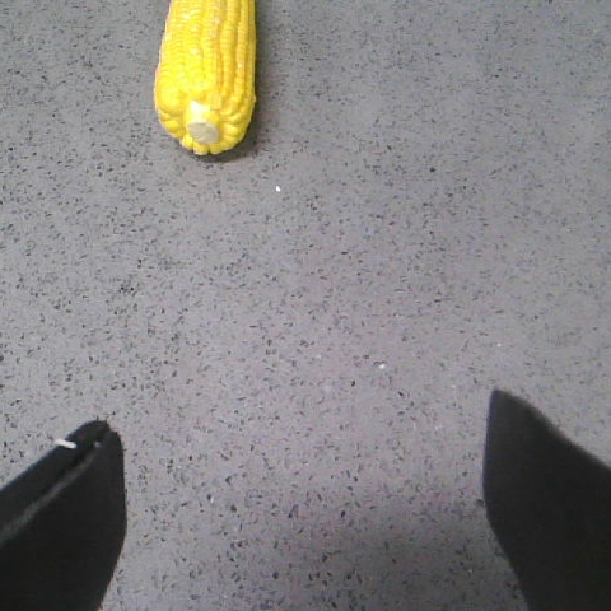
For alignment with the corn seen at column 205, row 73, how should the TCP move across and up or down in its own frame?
The gripper should go 4.9 cm left and 6.2 cm up.
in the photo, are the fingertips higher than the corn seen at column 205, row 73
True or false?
False.
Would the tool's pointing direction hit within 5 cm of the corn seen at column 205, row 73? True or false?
False.
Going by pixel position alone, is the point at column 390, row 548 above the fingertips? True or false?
False.
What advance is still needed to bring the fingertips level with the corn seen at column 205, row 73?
Around 22.6 cm to go.
